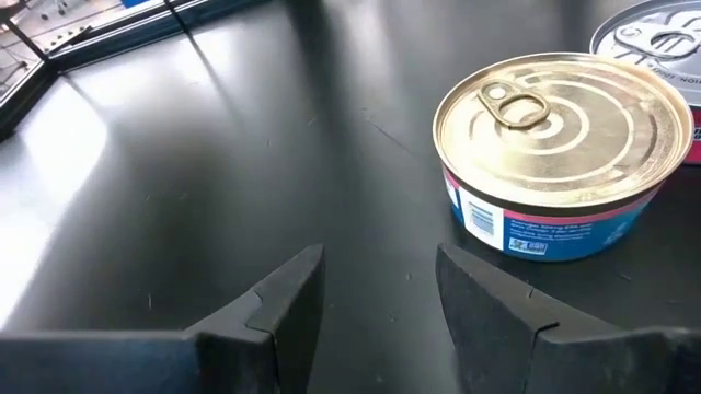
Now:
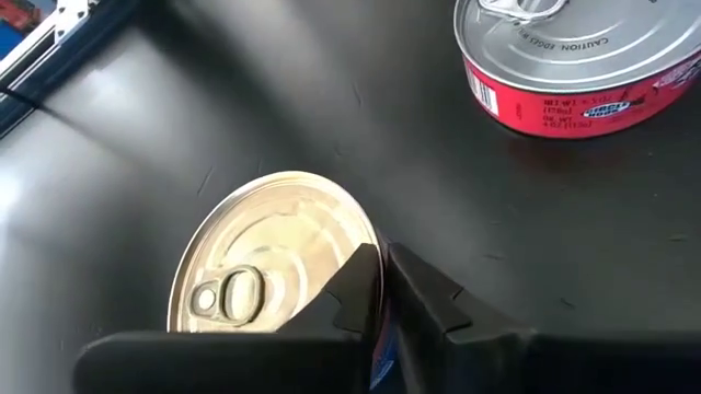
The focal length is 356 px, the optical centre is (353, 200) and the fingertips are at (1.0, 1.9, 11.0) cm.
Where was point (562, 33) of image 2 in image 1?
[683, 70]
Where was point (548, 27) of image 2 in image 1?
[672, 64]
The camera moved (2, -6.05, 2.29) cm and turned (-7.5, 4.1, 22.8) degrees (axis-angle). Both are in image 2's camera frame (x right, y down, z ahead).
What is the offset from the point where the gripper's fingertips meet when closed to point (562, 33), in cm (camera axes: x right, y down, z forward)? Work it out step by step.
In image 1: (683, 70)
Lens distortion: small
Corrected for the turn = (683, 70) rotated by (7.5, -4.1, -22.8) degrees = (578, -94)
Parallax in y = -94 - 33 = -127 px
Pixels from centre = -94 - 200 = -294 px
Depth = (focal length * move down - pixels from centre * move ahead) / parallax = (356 * (-6.05) - (-294) * 2.29) / (-127) = (-2153.8 - (-673.26)) / (-127) = -1480.54 / (-127) = 11.7 cm
Right of the camera ≈ 7.0 cm
Down from the camera ≈ -5.6 cm
From the fingertips = (right, down, depth) - fingertips = (7.0, -5.6, 11.7) - (1.0, 1.9, 11.0) = (6.0, -7.5, 0.7) cm
If I closed now, would that point be between the fingertips? no
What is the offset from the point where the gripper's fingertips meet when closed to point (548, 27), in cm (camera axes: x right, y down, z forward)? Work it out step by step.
In image 1: (672, 64)
Lens distortion: small
Corrected for the turn = (672, 64) rotated by (7.5, -4.1, -22.8) degrees = (566, -97)
Parallax in y = -97 - 27 = -124 px
Pixels from centre = -97 - 200 = -297 px
Depth = (focal length * move down - pixels from centre * move ahead) / parallax = (356 * (-6.05) - (-297) * 2.29) / (-124) = (-2153.8 - (-680.13)) / (-124) = -1473.67 / (-124) = 11.9 cm
Right of the camera = (x - centre x) * depth / focal length = (548 - 353) * 11.9 / 356 = 6.5 cm
Down from the camera = (y - centre y) * depth / focal length = (27 - 200) * 11.9 / 356 = -5.8 cm
From the fingertips = (right, down, depth) - fingertips = (6.5, -5.8, 11.9) - (1.0, 1.9, 11.0) = (5.5, -7.7, 0.9) cm
If I closed now, would that point be between the fingertips? no
